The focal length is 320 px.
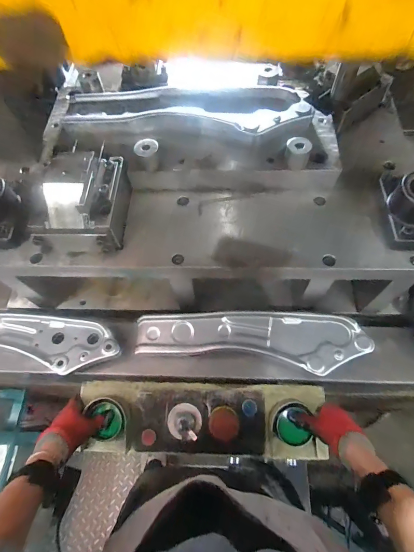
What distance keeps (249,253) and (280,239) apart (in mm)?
81

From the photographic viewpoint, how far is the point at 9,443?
101.6 centimetres

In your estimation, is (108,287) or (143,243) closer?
(143,243)

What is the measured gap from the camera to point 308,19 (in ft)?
0.489

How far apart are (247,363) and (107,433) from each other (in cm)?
31.1

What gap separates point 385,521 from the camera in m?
0.432

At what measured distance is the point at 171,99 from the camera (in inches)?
23.54

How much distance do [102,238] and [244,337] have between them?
0.323 m

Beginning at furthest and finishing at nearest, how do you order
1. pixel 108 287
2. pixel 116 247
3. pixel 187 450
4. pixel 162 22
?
1. pixel 108 287
2. pixel 187 450
3. pixel 116 247
4. pixel 162 22

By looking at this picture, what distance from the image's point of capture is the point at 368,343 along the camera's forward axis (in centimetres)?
59.0

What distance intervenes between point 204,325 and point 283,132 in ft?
1.241

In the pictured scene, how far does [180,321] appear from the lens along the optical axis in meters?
0.630

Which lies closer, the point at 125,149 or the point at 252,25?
the point at 252,25

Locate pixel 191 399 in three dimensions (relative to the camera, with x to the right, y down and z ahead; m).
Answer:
(-0.031, 0.253, 0.650)

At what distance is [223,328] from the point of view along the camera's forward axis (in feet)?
2.043

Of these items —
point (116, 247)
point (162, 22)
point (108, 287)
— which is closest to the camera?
point (162, 22)

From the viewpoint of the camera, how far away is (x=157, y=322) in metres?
0.633

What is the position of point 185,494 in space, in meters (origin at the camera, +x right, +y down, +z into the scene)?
(-0.018, 0.183, 0.267)

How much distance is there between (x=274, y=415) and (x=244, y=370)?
0.102m

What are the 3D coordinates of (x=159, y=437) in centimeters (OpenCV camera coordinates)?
(-9.4, 31.8, 62.6)

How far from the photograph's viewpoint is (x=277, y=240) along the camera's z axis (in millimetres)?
545

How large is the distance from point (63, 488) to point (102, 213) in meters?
0.443

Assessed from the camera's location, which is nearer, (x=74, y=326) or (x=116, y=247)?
(x=116, y=247)
